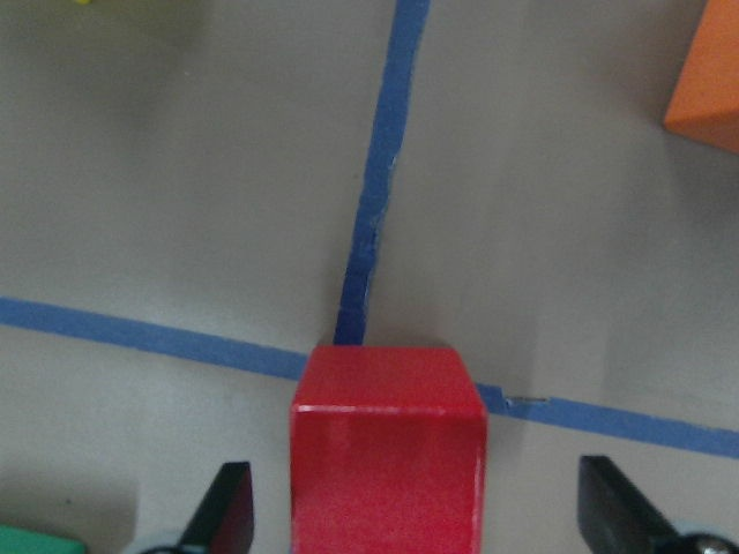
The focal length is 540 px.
Compute the depth of the point at (49, 134) in camera coordinates. Measure in centimetres. No need to be exact. -> Relative to the camera, the point at (49, 134) sits at a depth of 17 cm.
please estimate depth for the point at (252, 227)
Measure in centimetres. No need to be exact. -> Measured from the camera, the point at (252, 227) is 17 cm away.
Does the point at (458, 201) fall at a range of less than 9 cm from the camera? Reply YES or NO. -> NO
Quick one: depth of the point at (346, 120)? Measure in centimetres. No need to be exact. -> The point at (346, 120) has a depth from the camera of 17 cm.
Tell me the distance from the camera to the point at (343, 19). Measure in centimetres. No need to be exact. -> The point at (343, 19) sits 16 cm from the camera.
Tell me the distance from the viewpoint to the point at (224, 397). Measure in centimetres. No need to be exact. -> The z-distance from the camera to the point at (224, 397) is 18 cm.
How far from the point at (176, 292) is the point at (458, 201)? Measure in centimetres. No need to be exact. -> A straight line from the point at (458, 201) to the point at (176, 292) would be 10 cm long.
Distance, the point at (252, 227) to the point at (49, 134)? Measure in centimetres. No need to be exact. -> A straight line from the point at (252, 227) to the point at (49, 134) would be 7 cm long.
